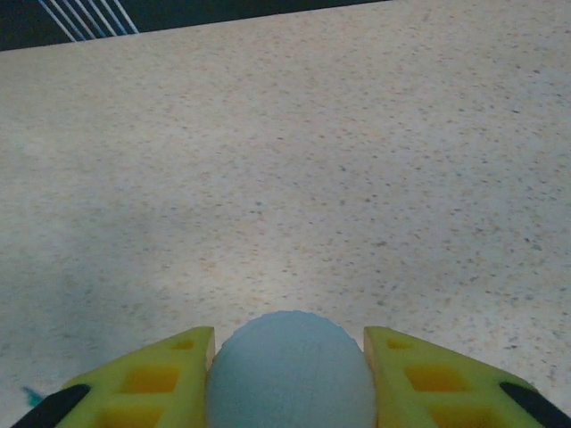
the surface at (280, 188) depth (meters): 0.305
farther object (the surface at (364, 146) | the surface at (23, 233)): surface at (23, 233)
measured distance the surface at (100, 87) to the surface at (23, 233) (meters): 0.201
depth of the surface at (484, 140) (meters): 0.277
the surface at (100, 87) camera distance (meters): 0.439
